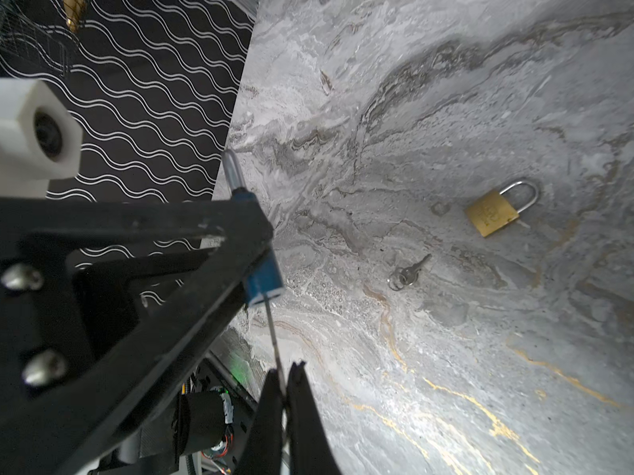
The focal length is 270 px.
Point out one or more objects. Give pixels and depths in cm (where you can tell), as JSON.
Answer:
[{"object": "brass padlock", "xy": [495, 212], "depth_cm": 20.0}, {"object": "thin key", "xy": [274, 337]}]

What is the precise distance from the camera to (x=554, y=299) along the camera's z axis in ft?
0.596

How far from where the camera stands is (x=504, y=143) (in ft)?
0.704

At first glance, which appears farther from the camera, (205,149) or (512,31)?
(205,149)

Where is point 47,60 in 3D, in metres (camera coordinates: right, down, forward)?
(-0.450, -0.279, 0.385)

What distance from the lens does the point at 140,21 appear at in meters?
0.480

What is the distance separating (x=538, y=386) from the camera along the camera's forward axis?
179 mm

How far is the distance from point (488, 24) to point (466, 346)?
0.246 m

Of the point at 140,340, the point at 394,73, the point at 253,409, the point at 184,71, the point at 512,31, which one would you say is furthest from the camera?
the point at 184,71

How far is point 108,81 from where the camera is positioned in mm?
452

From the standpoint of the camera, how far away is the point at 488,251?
0.684 feet

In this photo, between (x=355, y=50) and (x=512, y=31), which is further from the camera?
(x=355, y=50)

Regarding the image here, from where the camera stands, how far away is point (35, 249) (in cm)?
6.0

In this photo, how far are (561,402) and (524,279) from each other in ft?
0.215

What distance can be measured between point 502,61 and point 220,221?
0.857ft

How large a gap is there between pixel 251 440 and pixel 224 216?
0.056 m

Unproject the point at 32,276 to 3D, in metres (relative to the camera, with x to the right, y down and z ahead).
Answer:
(-0.068, 0.009, 0.056)

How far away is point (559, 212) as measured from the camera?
18.8cm
